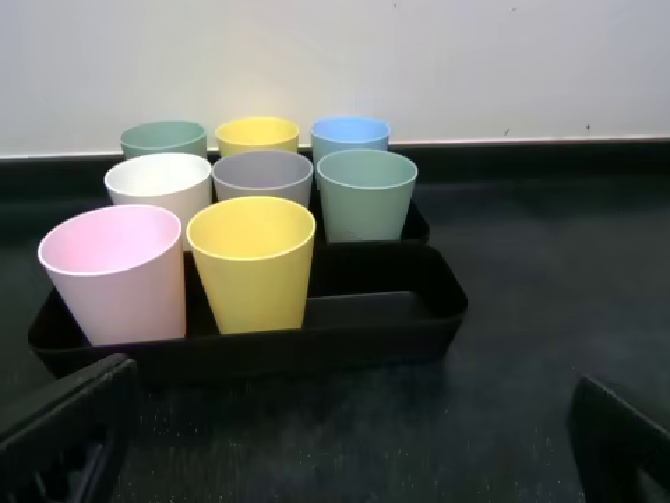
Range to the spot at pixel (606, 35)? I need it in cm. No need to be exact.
50 cm
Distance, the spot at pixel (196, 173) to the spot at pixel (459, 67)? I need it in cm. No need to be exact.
32 cm
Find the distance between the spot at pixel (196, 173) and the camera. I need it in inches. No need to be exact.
15 in
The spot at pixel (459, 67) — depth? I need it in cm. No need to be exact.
51 cm
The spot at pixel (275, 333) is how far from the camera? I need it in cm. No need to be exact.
27 cm
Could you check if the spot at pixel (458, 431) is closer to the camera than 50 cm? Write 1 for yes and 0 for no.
1
